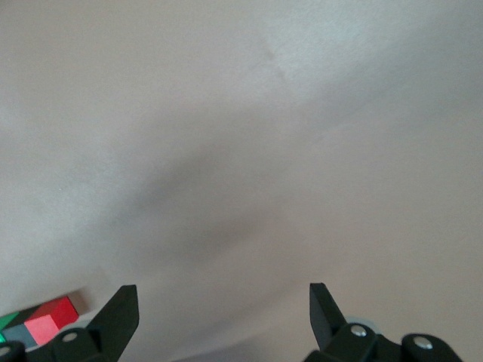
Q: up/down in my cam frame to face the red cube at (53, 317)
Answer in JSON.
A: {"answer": "down"}
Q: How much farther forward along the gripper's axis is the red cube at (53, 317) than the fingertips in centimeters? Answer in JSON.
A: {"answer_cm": 17.1}
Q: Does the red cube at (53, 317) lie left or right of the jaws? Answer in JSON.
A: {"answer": "left"}
